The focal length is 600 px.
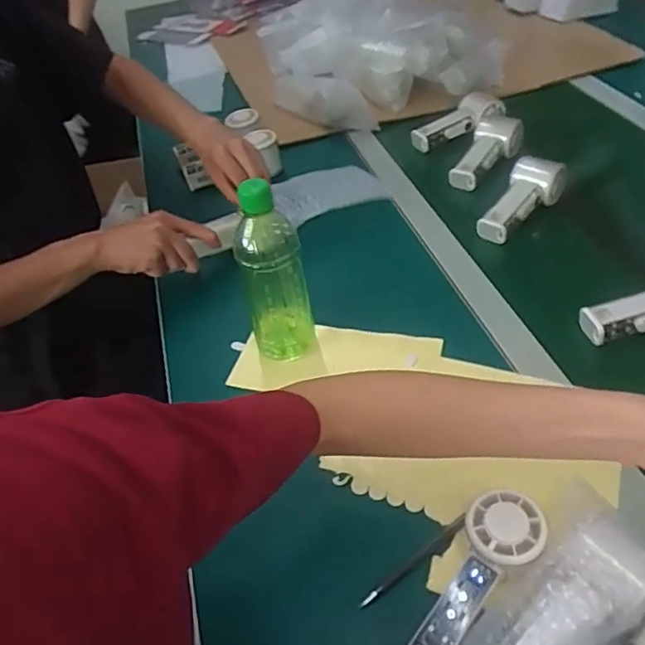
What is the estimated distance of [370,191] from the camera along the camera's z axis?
80.3cm

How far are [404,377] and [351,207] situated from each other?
0.413 meters

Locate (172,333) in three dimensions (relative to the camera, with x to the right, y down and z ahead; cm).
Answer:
(-17.7, 1.3, 70.9)

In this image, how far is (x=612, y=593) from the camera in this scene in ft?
1.294

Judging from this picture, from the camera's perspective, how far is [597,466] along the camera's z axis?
0.481 meters

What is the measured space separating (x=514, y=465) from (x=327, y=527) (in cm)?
16.9

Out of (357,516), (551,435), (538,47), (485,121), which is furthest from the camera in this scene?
(538,47)

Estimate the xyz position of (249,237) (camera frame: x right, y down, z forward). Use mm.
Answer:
(-73, -84, 595)

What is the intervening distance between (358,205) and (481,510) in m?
0.459

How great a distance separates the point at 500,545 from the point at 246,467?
0.195 meters

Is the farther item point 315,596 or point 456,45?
point 456,45

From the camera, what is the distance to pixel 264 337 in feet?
2.167

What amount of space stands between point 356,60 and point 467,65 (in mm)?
196

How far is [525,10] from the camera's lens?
1.303 meters

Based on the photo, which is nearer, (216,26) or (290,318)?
(290,318)

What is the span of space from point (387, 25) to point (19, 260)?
776 mm

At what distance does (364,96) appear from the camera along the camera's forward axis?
105.1 centimetres

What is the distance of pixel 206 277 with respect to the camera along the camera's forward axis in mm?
748

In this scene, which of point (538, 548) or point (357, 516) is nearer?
point (538, 548)

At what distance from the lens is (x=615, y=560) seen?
0.412 m

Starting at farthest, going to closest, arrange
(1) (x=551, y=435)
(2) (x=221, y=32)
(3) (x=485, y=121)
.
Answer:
(2) (x=221, y=32)
(3) (x=485, y=121)
(1) (x=551, y=435)

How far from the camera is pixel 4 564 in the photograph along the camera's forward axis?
0.224 m

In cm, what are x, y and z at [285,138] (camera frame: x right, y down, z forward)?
(-6.8, -33.7, 109.8)
